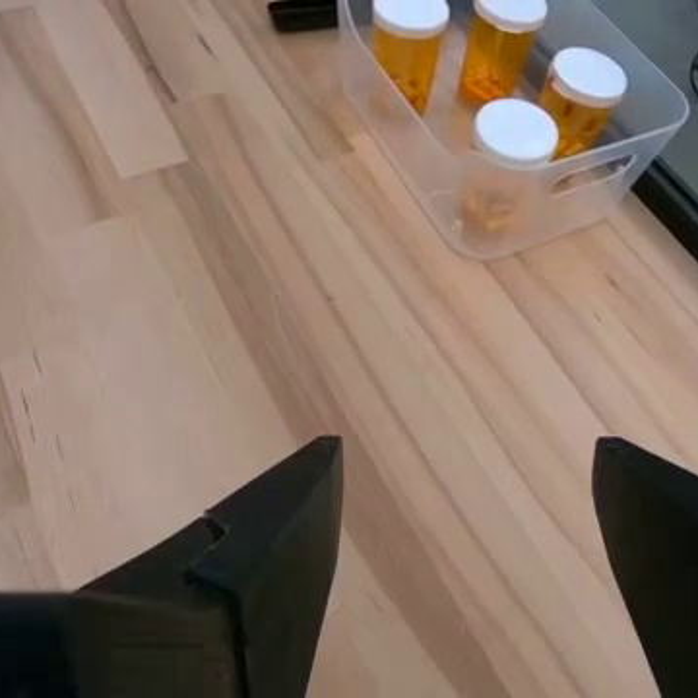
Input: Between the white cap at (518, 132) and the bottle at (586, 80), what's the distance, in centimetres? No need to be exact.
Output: 7 centimetres
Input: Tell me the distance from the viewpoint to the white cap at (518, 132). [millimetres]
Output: 323 millimetres
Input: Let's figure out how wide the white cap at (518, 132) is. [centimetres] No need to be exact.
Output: 4 centimetres
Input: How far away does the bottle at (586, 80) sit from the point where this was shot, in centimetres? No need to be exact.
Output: 36 centimetres
